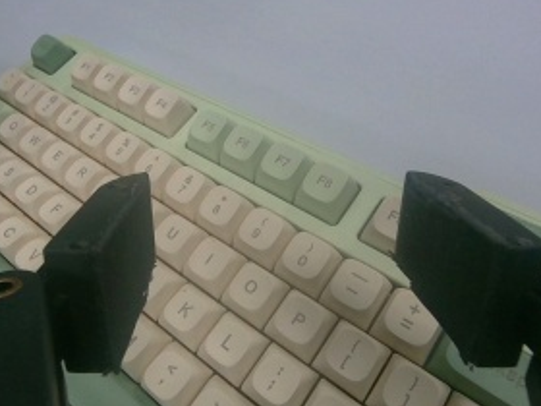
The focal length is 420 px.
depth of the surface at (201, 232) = 0.16 m
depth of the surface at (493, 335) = 0.08 m
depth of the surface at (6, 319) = 0.06 m
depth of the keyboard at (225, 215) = 0.15 m
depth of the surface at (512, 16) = 0.25 m
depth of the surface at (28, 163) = 0.19 m
